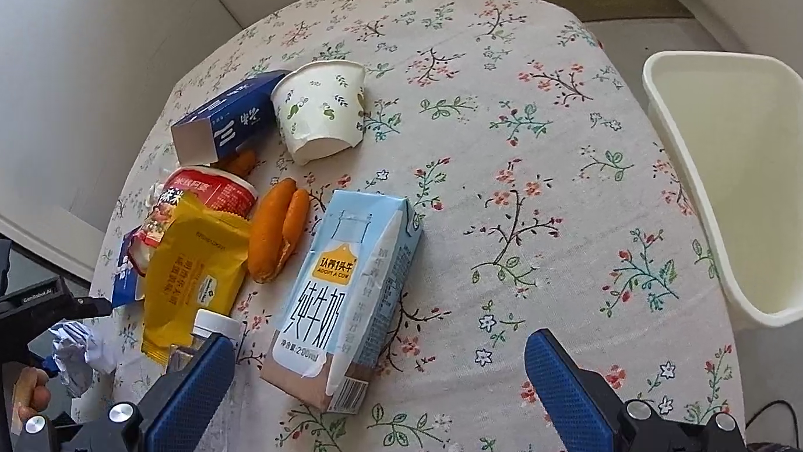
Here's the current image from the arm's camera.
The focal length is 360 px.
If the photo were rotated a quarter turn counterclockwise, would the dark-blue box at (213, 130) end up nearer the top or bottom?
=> Bottom
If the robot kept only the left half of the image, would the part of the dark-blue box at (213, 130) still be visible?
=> Yes
